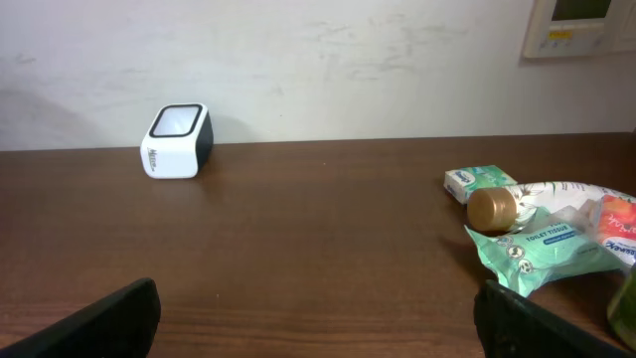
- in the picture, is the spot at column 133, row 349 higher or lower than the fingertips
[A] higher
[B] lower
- B
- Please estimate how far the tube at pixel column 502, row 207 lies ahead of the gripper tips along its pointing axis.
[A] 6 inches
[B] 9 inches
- B
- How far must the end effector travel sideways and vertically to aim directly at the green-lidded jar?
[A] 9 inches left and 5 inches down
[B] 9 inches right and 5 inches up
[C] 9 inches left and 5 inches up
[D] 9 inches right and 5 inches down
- D
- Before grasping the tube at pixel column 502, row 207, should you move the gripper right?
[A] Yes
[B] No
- A
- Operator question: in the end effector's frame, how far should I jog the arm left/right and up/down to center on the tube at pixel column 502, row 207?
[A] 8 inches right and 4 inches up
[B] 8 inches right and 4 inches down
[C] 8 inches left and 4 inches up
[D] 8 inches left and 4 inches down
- B
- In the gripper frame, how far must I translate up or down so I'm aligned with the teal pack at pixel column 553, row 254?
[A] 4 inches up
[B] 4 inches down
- B
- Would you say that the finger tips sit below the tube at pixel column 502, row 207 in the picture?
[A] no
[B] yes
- B
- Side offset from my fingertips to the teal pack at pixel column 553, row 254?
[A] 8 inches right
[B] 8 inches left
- A
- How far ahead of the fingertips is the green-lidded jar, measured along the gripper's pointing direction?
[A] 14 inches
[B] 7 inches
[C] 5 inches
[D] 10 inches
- C
